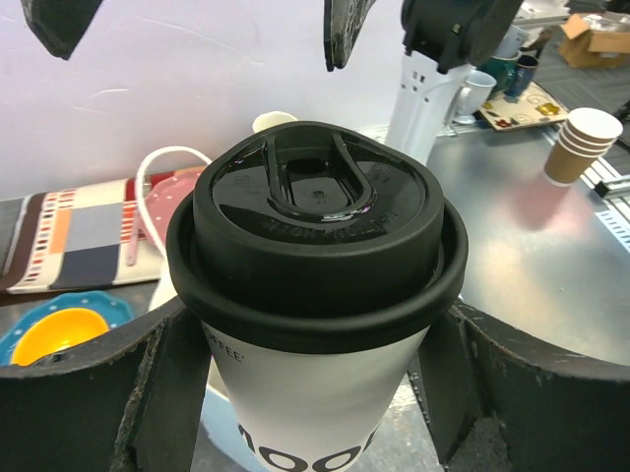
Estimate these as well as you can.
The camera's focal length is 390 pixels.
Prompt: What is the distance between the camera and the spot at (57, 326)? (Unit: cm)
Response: 51.0 cm.

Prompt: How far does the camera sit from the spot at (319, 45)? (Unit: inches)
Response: 27.3 in.

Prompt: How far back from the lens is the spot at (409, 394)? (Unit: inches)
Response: 20.7 in.

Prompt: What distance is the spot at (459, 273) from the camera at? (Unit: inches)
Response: 3.9 in.

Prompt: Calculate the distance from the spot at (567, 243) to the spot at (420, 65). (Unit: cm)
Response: 47.8 cm.

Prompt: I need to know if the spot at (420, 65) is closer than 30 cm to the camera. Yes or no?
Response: No.

